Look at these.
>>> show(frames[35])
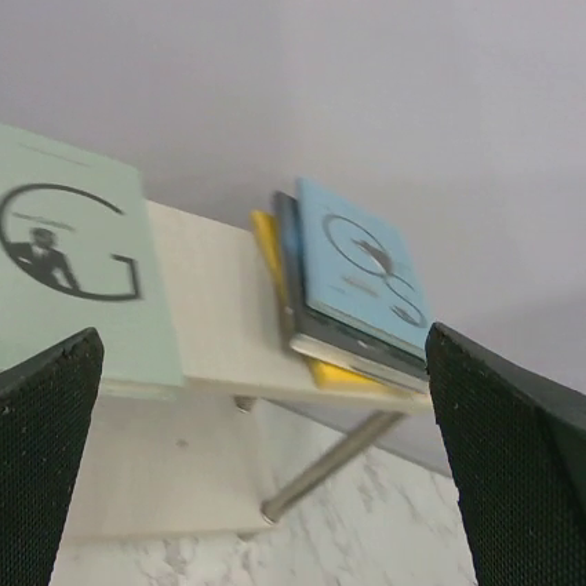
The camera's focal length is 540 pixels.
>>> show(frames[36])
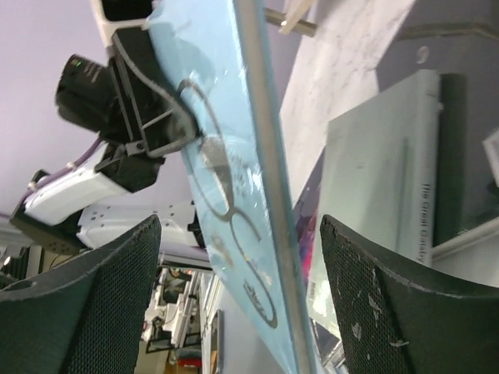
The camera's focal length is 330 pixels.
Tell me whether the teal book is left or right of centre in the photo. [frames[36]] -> right
